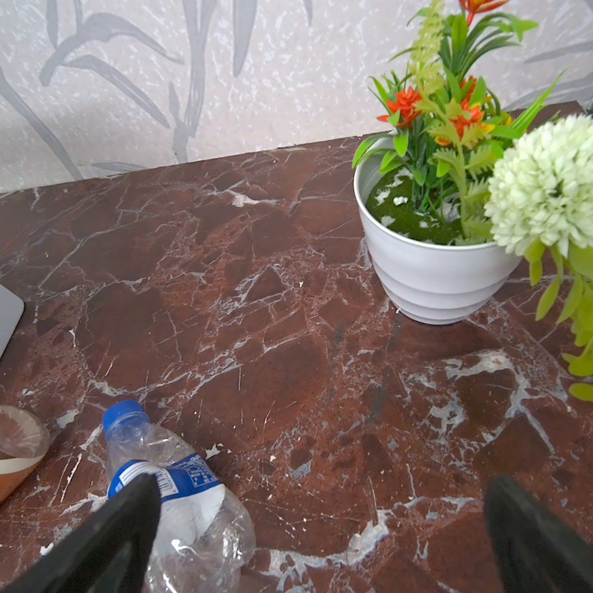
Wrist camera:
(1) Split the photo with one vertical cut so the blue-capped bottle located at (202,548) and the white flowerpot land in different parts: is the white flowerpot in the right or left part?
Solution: right
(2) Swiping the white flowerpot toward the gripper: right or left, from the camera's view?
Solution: left
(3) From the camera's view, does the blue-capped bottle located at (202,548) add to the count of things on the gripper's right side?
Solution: no
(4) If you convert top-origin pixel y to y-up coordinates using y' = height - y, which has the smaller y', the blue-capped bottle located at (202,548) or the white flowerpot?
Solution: the blue-capped bottle
